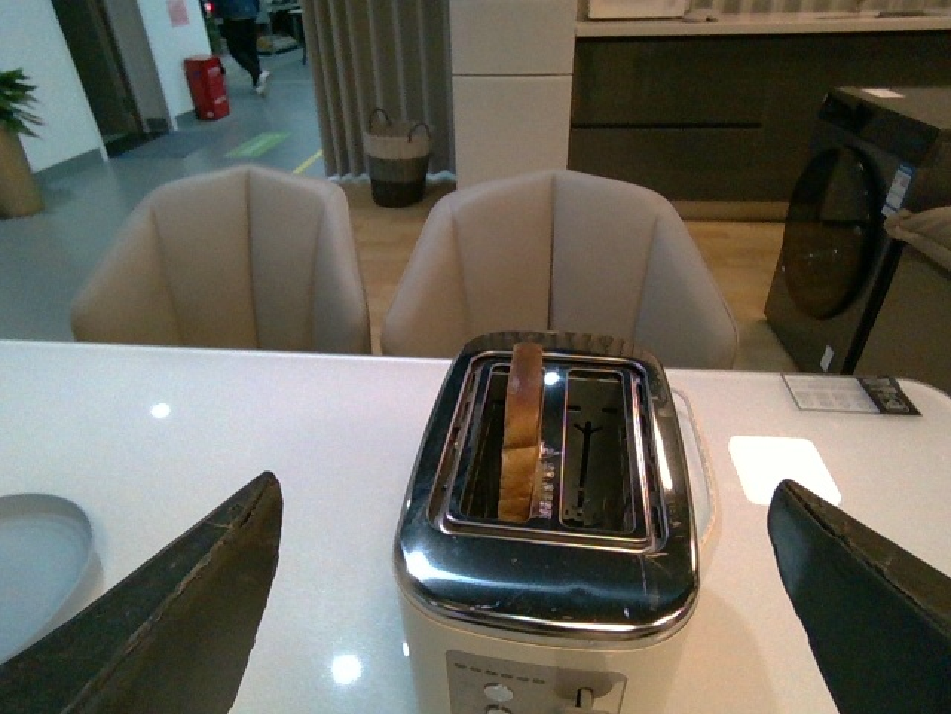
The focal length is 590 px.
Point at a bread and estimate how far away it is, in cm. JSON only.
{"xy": [523, 393], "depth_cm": 33.0}
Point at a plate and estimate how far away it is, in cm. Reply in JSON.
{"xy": [45, 528], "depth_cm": 53.2}
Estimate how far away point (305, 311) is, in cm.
95.9
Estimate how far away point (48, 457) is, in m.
0.617
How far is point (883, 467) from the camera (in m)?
0.598
